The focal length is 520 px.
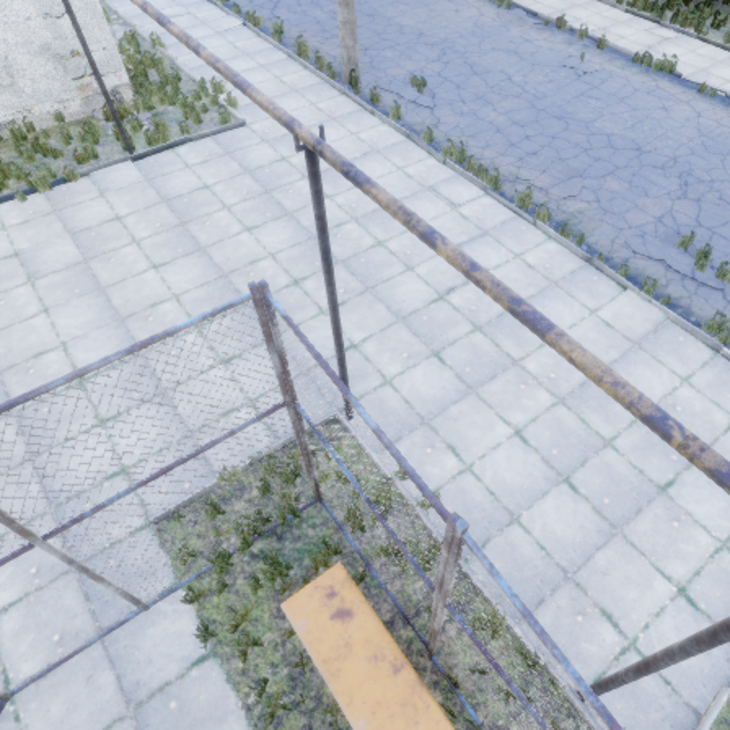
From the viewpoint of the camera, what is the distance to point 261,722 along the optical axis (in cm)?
579

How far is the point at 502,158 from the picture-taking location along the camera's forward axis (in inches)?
504

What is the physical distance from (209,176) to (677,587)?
40.4 feet

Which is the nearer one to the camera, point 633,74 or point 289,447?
point 289,447

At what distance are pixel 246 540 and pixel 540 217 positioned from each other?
8666 mm

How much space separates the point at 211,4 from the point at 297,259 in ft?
48.3

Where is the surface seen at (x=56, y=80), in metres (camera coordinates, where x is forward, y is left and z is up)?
(13.93, 7.46, 6.96)

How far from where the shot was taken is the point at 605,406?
807cm

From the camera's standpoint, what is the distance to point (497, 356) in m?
8.87

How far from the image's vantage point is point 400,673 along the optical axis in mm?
4184

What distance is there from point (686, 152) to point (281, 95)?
1101cm

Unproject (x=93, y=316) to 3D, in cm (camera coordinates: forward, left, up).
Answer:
(994, 478, 84)

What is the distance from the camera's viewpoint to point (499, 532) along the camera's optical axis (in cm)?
692

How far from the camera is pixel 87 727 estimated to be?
19.5 ft

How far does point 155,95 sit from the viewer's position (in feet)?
48.5

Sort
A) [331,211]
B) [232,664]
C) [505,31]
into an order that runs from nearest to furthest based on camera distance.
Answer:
1. [232,664]
2. [331,211]
3. [505,31]

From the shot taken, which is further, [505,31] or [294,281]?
[505,31]

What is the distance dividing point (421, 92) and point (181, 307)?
9.69 meters

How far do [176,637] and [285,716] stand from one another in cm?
163

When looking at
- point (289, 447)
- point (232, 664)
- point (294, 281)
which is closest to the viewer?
point (232, 664)

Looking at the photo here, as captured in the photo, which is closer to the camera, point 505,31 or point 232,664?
point 232,664

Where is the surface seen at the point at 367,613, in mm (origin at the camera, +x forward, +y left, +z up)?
(4499, -46, -2172)

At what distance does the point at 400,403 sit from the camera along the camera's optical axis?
8.37 m
